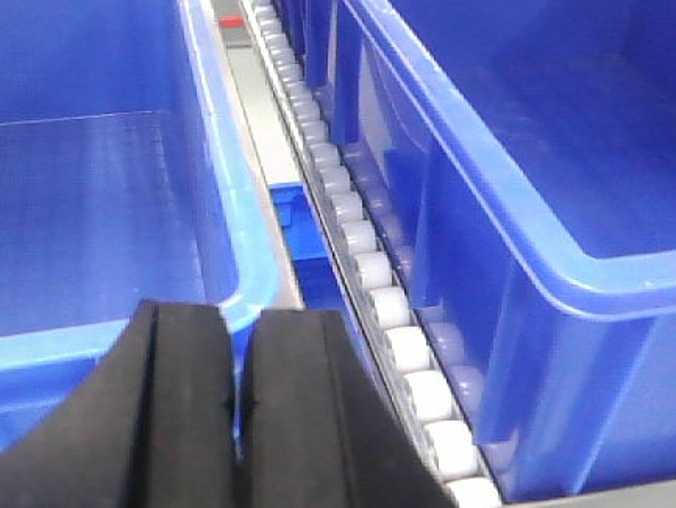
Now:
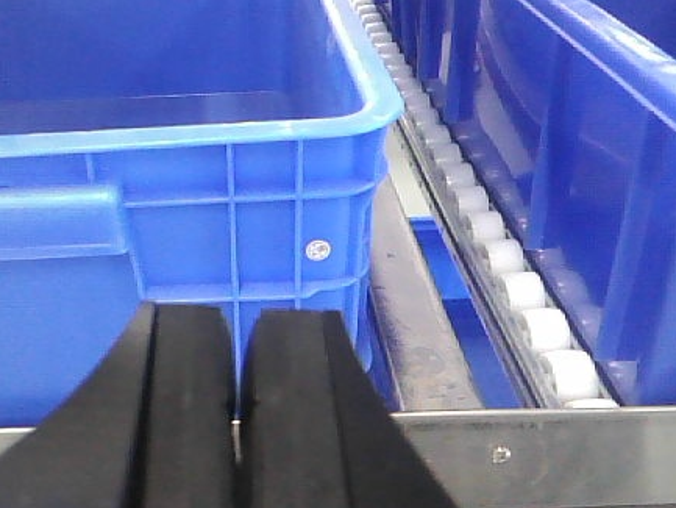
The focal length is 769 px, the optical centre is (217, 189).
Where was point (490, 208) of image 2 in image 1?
[377, 248]
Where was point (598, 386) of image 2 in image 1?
[478, 462]
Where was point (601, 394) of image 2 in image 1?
[481, 471]
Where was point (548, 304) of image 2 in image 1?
[432, 365]
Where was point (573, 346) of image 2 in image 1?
[455, 415]
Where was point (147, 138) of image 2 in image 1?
[6, 356]
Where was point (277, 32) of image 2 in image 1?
[159, 52]
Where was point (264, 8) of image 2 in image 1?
[145, 29]
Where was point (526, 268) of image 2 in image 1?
[411, 320]
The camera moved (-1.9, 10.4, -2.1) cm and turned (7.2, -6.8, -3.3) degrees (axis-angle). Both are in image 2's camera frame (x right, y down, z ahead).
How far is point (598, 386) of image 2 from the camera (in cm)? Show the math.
In image 1: (478, 462)
Lens distortion: small
Corrected for the turn = (478, 462) rotated by (-7.2, 6.8, 3.3) degrees = (582, 613)
Disparity in y = 613 - 386 = 227 px
Pixels from centre = 613 - 189 = 424 px
Depth = (focal length · move down - pixels from centre · move ahead) / disparity = (769 · 10.4 - 424 · (-2.1)) / 227 = (7997.6 - (-890.4)) / 227 = 8888 / 227 = 39.2 cm
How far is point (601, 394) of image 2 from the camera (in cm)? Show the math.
In image 1: (481, 471)
Lens distortion: small
Corrected for the turn = (481, 471) rotated by (-7.2, 6.8, 3.3) degrees = (586, 624)
Disparity in y = 624 - 394 = 230 px
Pixels from centre = 624 - 189 = 435 px
Depth = (focal length · move down - pixels from centre · move ahead) / disparity = (769 · 10.4 - 435 · (-2.1)) / 230 = (7997.6 - (-913.5)) / 230 = 8911.1 / 230 = 38.7 cm
